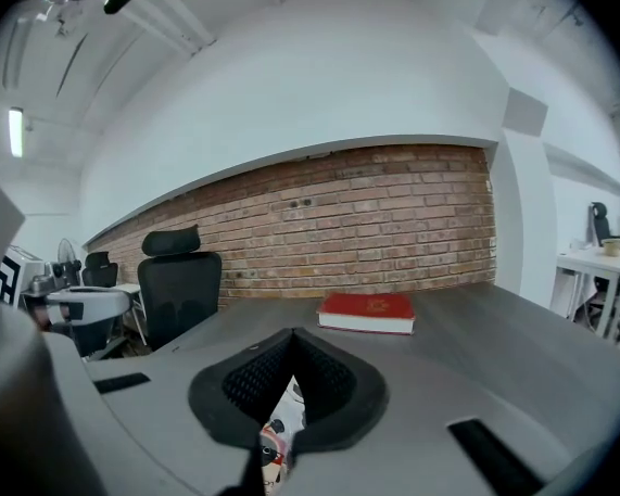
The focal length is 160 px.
Input: What's farther from the viewpoint: the spot at pixel (256,308) or the spot at pixel (394,265)? Answer in a sentence.
Output: The spot at pixel (394,265) is further.
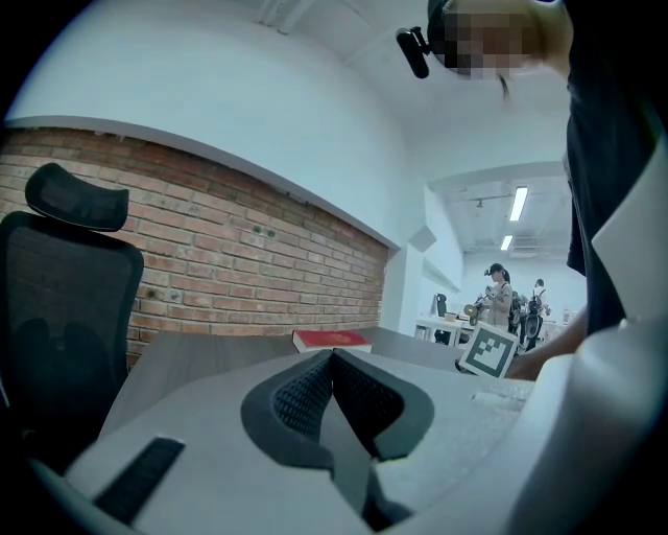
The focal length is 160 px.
Input: What's farther from the viewpoint: the spot at pixel (304,281) or the spot at pixel (338,219)? Answer in a sentence.
Output: The spot at pixel (338,219) is further.
